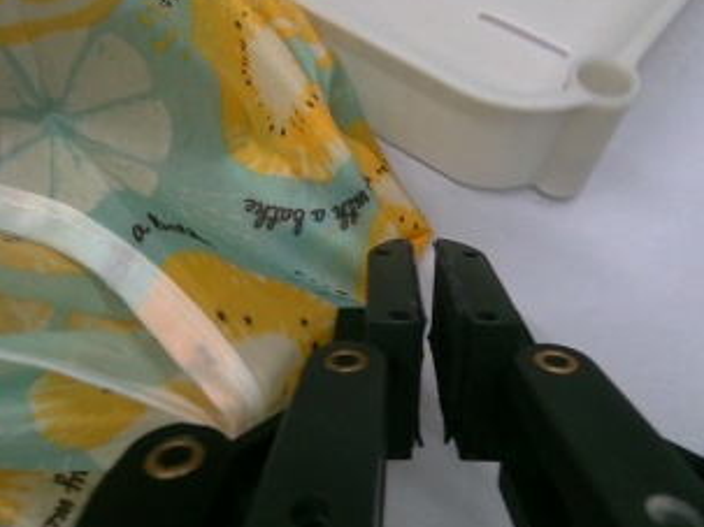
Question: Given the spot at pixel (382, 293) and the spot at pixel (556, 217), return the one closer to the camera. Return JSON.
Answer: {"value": "spot at pixel (382, 293)"}

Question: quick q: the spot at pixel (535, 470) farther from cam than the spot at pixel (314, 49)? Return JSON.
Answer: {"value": false}

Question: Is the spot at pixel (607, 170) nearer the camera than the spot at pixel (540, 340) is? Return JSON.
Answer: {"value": false}

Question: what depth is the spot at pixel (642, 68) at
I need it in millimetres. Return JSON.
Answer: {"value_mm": 165}

